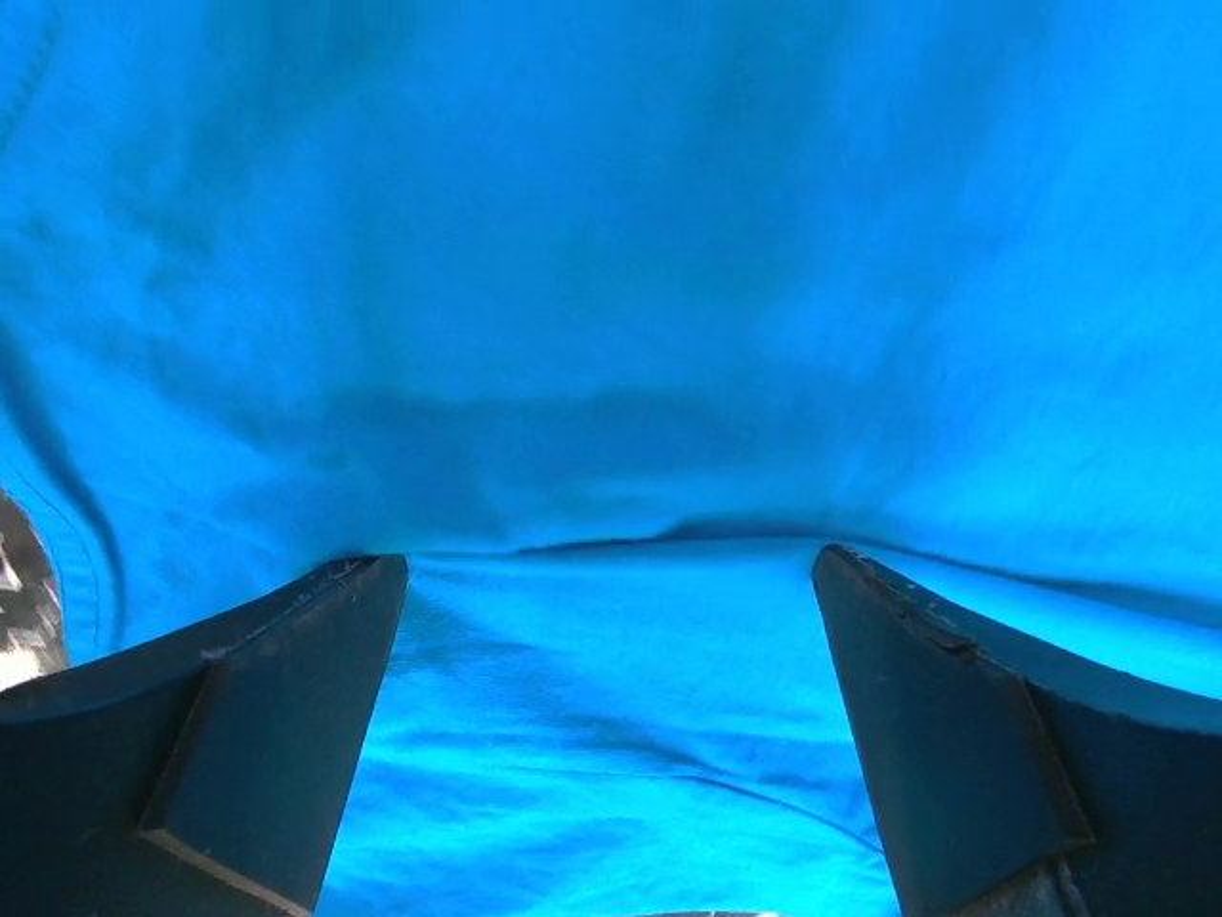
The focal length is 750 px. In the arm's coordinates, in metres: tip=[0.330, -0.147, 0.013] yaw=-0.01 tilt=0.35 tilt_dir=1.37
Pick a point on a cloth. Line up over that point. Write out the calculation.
Cloth: pixel (604, 306)
Spot straight below the gripper: (604, 561)
Offset right in the picture: about 0.000 m
Offset up in the picture: about 0.050 m
Picture right, in the arm's axes = (cos(yaw), sin(yaw)) = (cos(-0.01), sin(-0.01)) = (1.000, -0.010)
Picture up, in the arm's axes = (-sin(yaw), cos(yaw)) = (0.010, 1.000)
Move = offset right * picture right + offset up * picture up = 0.000 * (1.000, -0.010) + 0.050 * (0.010, 1.000) = (0.001, 0.050) m
New position = tip + move = (0.330, -0.147) + (0.001, 0.050) = (0.331, -0.097) m
Distance to move = sqrt(0.001^2 + 0.050^2) = 0.050 m
Lined up before moving (within 0.02 m)? 0.050 >= 0.02, so no
